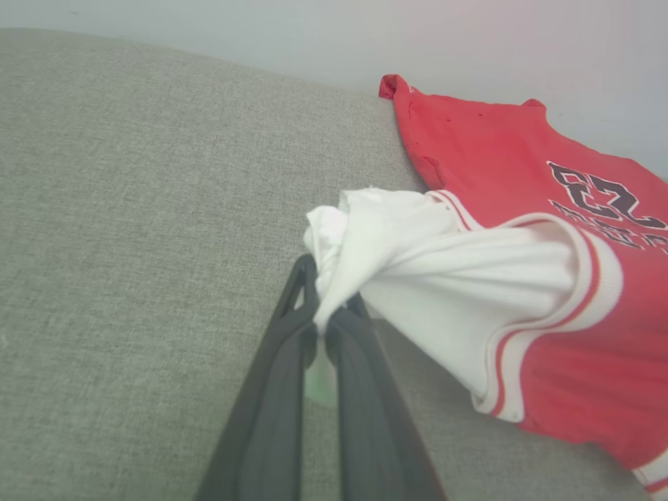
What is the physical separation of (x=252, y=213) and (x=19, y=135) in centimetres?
16.2

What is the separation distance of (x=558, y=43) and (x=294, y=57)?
1.067ft

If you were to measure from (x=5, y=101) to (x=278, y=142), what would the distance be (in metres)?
0.20

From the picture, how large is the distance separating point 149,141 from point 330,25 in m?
0.30

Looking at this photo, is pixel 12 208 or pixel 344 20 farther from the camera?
pixel 344 20

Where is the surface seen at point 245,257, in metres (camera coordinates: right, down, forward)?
(-0.049, 0.004, 0.186)

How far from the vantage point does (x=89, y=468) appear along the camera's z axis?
12.3 centimetres

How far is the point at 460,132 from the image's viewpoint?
12.93 inches

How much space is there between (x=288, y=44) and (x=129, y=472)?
18.17 inches

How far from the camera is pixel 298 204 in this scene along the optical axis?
0.22 metres

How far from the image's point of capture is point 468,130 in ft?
1.09

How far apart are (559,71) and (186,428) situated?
0.53 metres

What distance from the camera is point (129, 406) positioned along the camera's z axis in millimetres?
136

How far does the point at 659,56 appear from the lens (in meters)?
0.38

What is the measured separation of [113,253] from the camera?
0.17m

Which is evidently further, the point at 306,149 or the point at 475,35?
the point at 475,35

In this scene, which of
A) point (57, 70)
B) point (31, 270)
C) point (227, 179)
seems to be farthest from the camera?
point (57, 70)

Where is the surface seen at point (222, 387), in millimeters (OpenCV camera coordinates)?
(-49, 59, 147)

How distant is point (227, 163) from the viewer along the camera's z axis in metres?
0.23

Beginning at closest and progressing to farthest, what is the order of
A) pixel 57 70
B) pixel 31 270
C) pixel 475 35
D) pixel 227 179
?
pixel 31 270
pixel 227 179
pixel 57 70
pixel 475 35

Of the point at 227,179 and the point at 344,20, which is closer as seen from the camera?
the point at 227,179

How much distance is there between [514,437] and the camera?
0.531ft

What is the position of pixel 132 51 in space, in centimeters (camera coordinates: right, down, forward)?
(-18.7, -18.5, 30.0)
